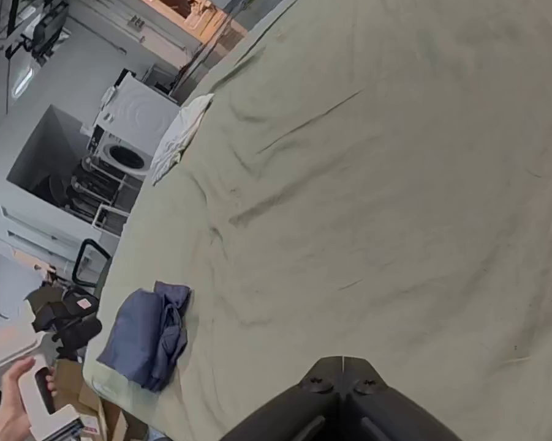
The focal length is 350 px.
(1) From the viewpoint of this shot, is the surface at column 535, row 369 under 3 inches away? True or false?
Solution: False
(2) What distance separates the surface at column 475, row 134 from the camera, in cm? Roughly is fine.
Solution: Its depth is about 20 centimeters.
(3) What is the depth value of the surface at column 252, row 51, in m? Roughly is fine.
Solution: Looks like 0.83 meters.
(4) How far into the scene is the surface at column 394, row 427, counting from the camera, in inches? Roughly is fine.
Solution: The surface at column 394, row 427 sits about 3 inches away.
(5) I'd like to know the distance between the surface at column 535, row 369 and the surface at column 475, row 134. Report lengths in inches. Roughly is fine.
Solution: approx 6 inches
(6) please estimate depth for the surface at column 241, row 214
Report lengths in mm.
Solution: Somewhere near 428 millimeters.
